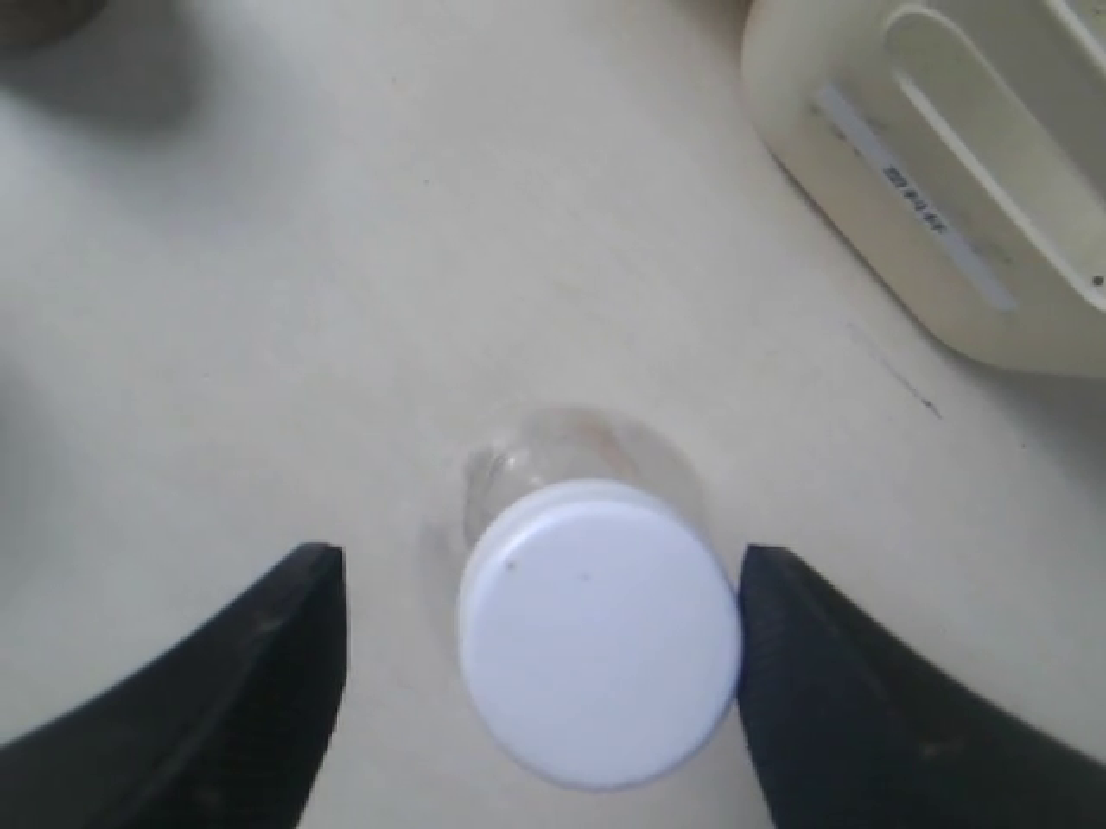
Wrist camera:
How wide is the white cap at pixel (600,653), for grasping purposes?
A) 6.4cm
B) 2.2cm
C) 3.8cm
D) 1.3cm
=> C
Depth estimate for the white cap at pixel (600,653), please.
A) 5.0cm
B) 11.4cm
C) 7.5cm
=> B
